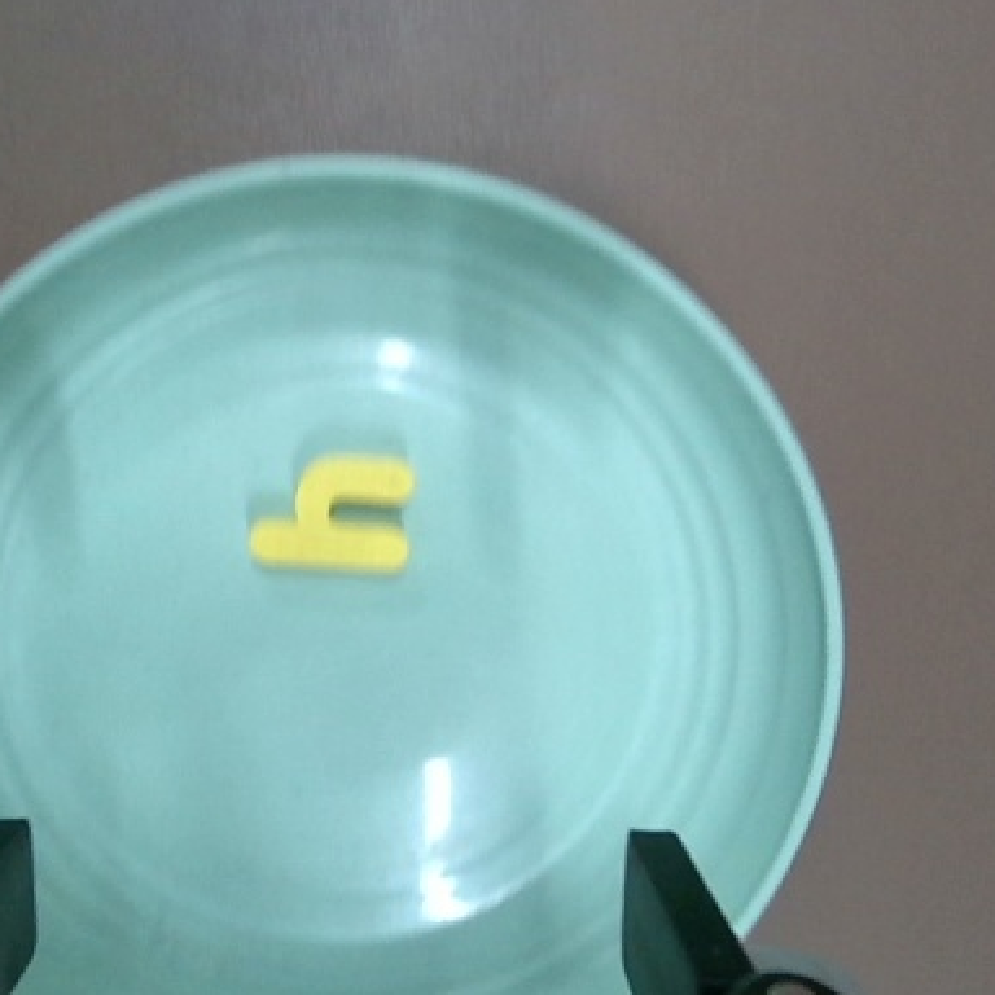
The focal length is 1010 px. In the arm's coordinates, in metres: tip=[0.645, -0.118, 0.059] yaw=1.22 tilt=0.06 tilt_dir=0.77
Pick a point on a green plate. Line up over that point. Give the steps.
Green plate: pixel (330, 783)
Going straight down, the gripper lands at: (333, 749)
Offset right in the picture ≈ -0.001 m
Offset up in the picture ≈ -0.009 m
Picture right, in the arm's axes = (cos(yaw), sin(yaw)) = (cos(1.22), sin(1.22)) = (0.344, 0.939)
Picture up, in the arm's axes = (-sin(yaw), cos(yaw)) = (-0.939, 0.344)
Move = offset right * picture right + offset up * picture up = -0.001 * (0.344, 0.939) + (-0.009) * (-0.939, 0.344) = (0.008, -0.004) m
Goal = tip + move = (0.645, -0.118) + (0.008, -0.004) = (0.653, -0.122) m
Distance to move = sqrt(0.008^2 + (-0.004)^2) = 0.009 m
Lined up already (within 0.02 m)? 0.009 < 0.02, so yes
